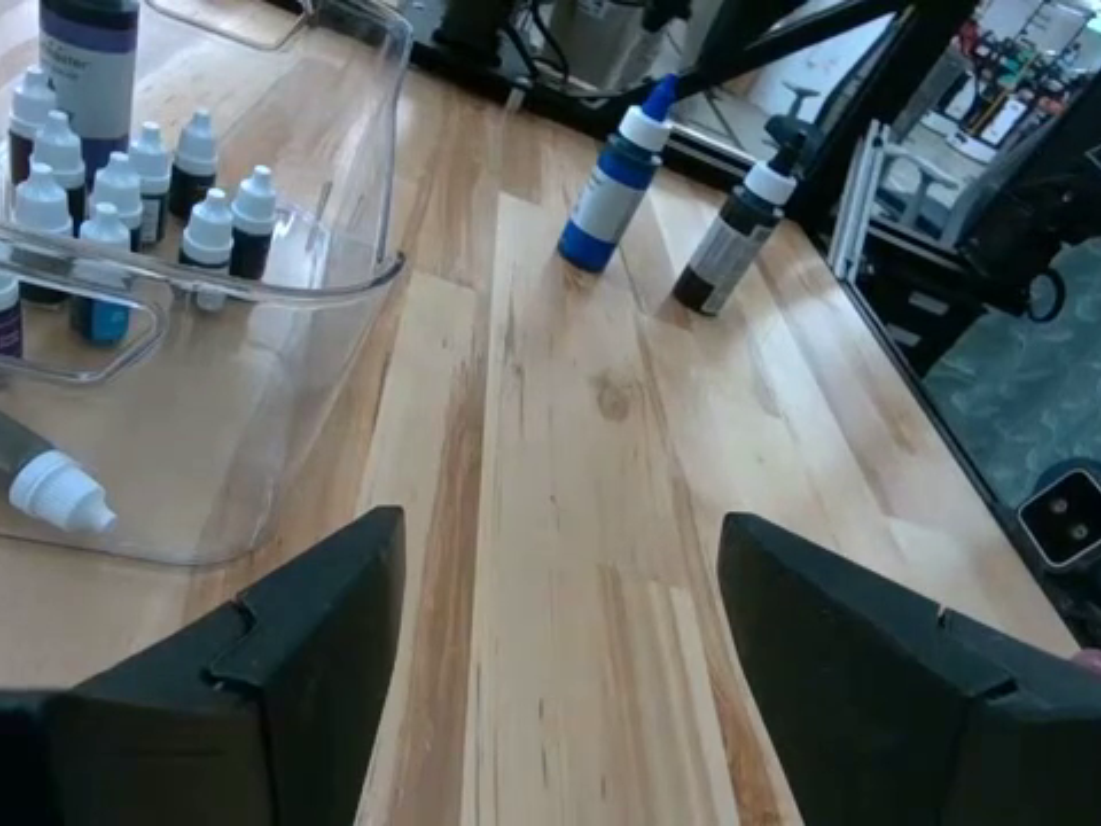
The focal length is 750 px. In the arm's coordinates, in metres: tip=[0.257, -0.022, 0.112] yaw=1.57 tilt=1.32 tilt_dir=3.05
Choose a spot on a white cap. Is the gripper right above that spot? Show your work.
White cap: at (58, 494)
Where the gripper would land: below the picture
Error right in the picture ≈ -0.104 m
Error up in the picture ≈ 0.068 m
Picture right, in the arm's axes = (cos(yaw), sin(yaw)) = (cos(1.57), sin(1.57)) = (0.001, 1.000)
Picture up, in the arm's axes = (-sin(yaw), cos(yaw)) = (-1.000, 0.001)
Move = error right × picture right + error up × picture up = -0.104 × (0.001, 1.000) + 0.068 × (-1.000, 0.001) = (-0.068, -0.104) m
Target = tip + move = (0.257, -0.022) + (-0.068, -0.104) = (0.189, -0.126) m
Distance to move = √((-0.068)² + (-0.104)²) = 0.124 m
Lined up (within 0.02 m)? 0.124 ≥ 0.02, so no
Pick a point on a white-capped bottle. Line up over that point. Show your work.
White-capped bottle: at (150, 157)
Where the gripper would land: below the picture
Error right in the picture ≈ -0.142 m
Error up in the picture ≈ 0.217 m
Picture right, in the arm's axes = (cos(yaw), sin(yaw)) = (cos(1.57), sin(1.57)) = (0.001, 1.000)
Picture up, in the arm's axes = (-sin(yaw), cos(yaw)) = (-1.000, 0.001)
Move = error right × picture right + error up × picture up = -0.142 × (0.001, 1.000) + 0.217 × (-1.000, 0.001) = (-0.217, -0.142) m
Target = tip + move = (0.257, -0.022) + (-0.217, -0.142) = (0.040, -0.164) m
Distance to move = √((-0.217)² + (-0.142)²) = 0.259 m
Already lined up (within 0.02 m)? 0.259 ≥ 0.02, so no
